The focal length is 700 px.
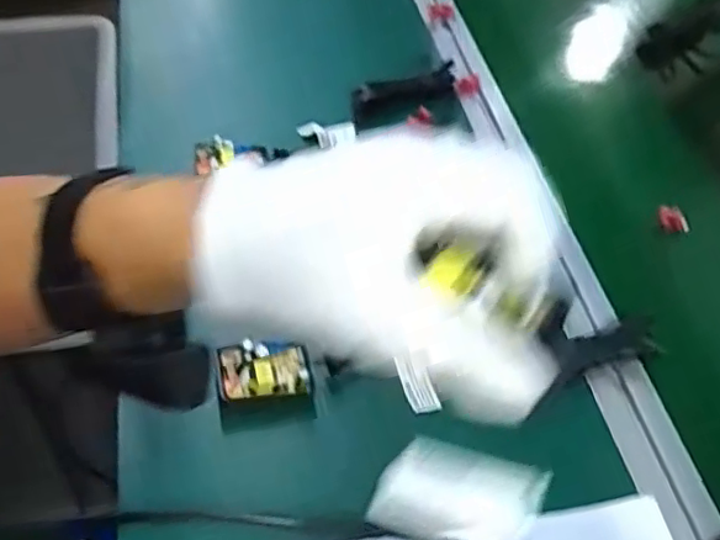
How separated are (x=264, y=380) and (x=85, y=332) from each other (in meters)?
0.137

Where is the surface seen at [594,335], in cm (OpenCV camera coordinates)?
(15.1, 4.6, 48.3)

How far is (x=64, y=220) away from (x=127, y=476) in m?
0.192

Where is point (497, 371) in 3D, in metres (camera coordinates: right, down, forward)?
(0.040, 0.031, 0.215)

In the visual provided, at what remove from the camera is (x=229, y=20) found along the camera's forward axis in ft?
4.655

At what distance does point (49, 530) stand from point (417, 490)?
55.4cm

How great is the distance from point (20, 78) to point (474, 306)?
64.3 centimetres

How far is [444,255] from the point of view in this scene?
229mm

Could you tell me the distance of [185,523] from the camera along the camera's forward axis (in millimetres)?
352

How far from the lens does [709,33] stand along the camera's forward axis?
0.816 m

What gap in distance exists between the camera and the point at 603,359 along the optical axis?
0.472 metres

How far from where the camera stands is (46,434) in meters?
0.460

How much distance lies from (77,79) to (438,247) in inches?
23.68

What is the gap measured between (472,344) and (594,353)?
0.285 m

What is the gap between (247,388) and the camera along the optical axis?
1.337 feet

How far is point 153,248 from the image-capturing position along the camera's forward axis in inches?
10.33

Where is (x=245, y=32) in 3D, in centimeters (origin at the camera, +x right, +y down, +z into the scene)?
(-23.2, -46.1, 145.6)

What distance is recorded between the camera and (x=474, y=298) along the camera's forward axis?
223 mm
